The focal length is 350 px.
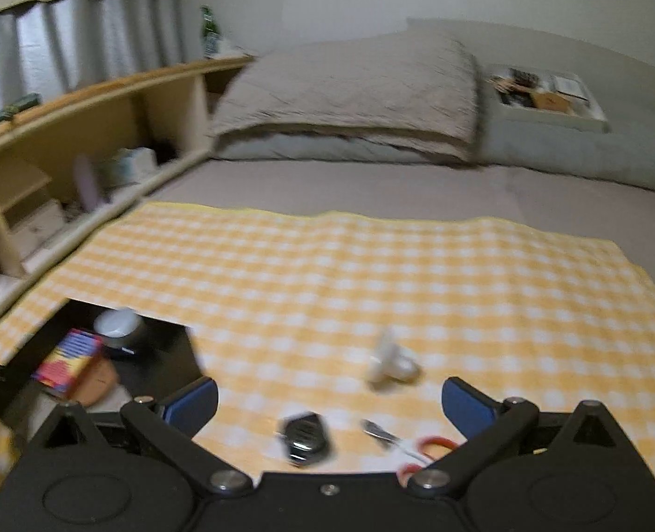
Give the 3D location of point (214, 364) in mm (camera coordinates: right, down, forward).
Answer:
(-121, 103, 345)

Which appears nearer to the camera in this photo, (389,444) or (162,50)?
(389,444)

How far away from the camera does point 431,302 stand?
39.0 centimetres

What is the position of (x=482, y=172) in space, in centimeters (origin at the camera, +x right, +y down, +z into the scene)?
(36.9, -23.0, 75.0)

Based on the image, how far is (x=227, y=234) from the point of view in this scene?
58.2 cm

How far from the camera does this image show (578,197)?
2.009 ft

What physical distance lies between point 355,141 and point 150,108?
0.715 m

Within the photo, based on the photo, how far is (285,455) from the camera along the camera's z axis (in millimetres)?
248

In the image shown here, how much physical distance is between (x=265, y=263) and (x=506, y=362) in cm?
35.3

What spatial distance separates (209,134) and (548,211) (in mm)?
864

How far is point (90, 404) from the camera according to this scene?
0.908 feet

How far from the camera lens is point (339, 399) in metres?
0.293

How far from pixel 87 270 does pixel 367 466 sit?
1.810 ft

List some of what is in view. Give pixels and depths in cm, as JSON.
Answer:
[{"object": "checked cloth", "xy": [372, 274], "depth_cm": 45.5}, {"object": "watch", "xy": [304, 437], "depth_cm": 25.4}, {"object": "scissors", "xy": [419, 446], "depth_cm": 23.5}]

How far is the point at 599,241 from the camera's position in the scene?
0.462m

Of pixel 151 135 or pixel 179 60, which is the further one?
pixel 179 60

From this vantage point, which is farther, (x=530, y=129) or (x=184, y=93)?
(x=184, y=93)

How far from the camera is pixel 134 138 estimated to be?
96.9 centimetres
